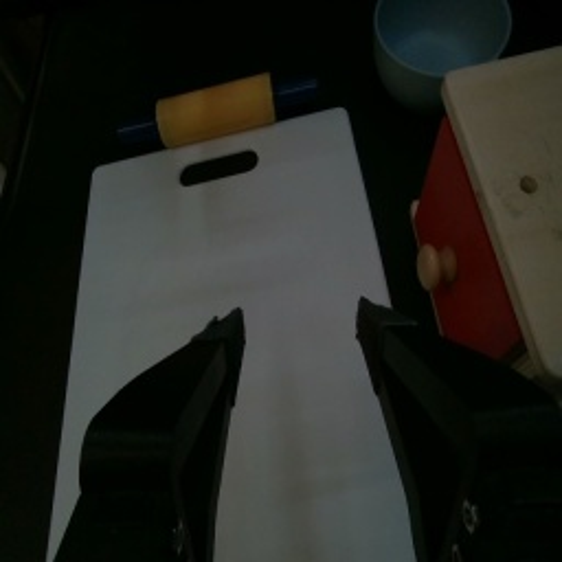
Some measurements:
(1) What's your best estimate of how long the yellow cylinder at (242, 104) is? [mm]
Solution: Judging from the image, the yellow cylinder at (242, 104) is about 106 mm long.
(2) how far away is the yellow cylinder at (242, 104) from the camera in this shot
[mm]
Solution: The range from the camera to the yellow cylinder at (242, 104) is 319 mm.
